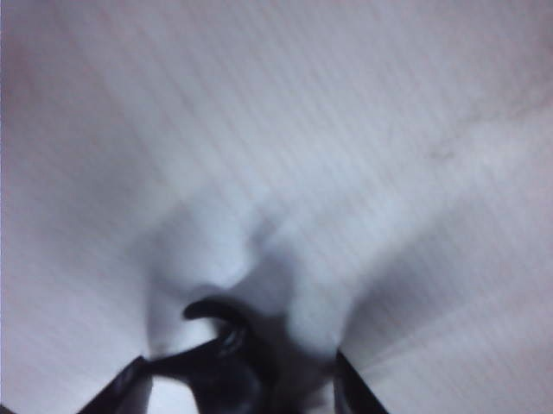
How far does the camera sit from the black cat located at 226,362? about 0.096 metres
